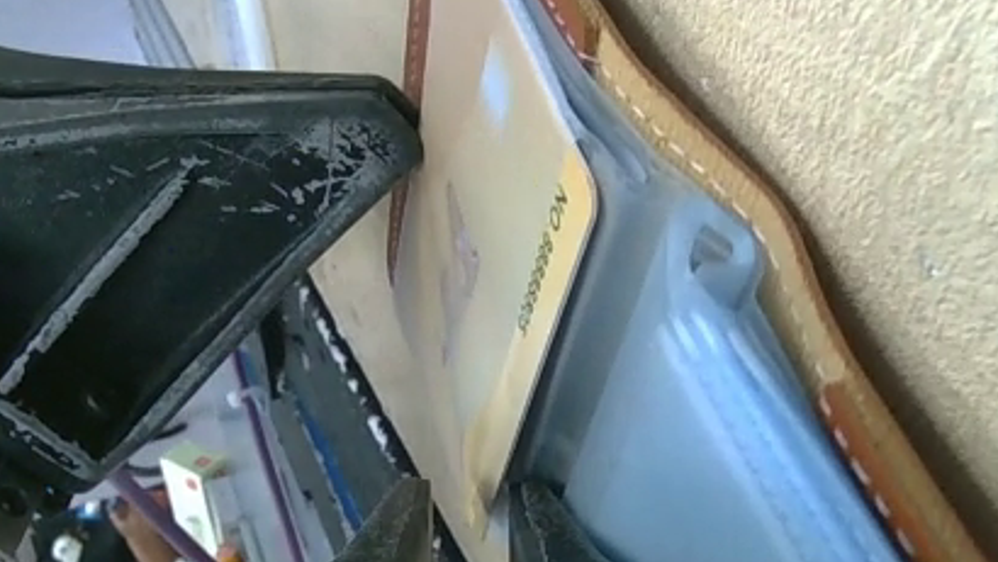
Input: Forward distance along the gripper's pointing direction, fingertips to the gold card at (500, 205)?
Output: 1.7 cm
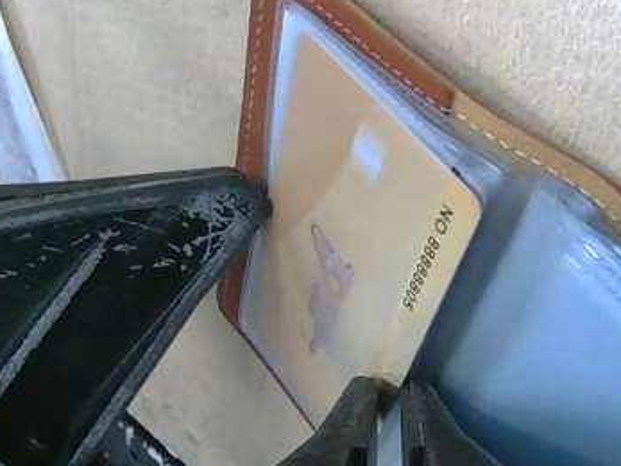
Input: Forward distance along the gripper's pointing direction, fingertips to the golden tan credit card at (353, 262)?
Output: 1.7 cm
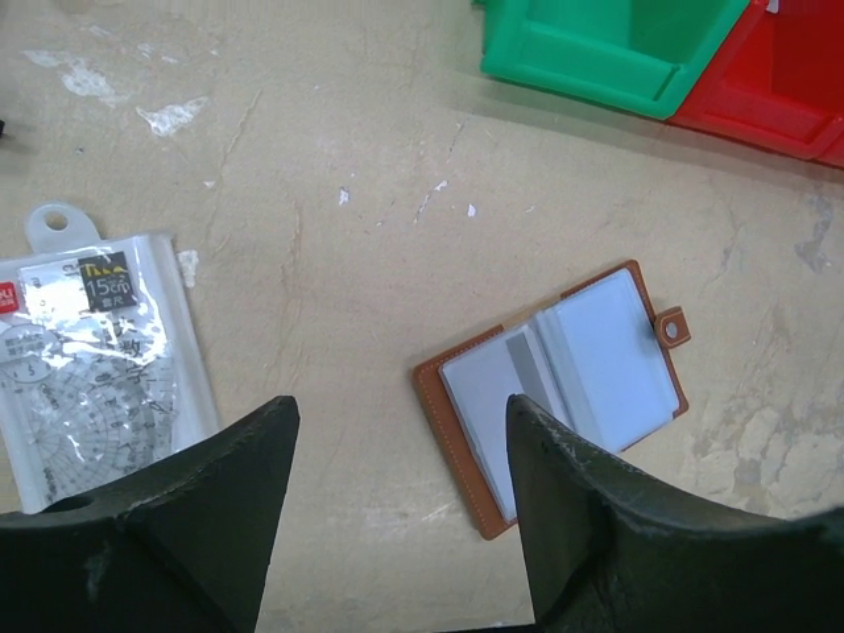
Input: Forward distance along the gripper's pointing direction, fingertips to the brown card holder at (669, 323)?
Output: 12.0 cm
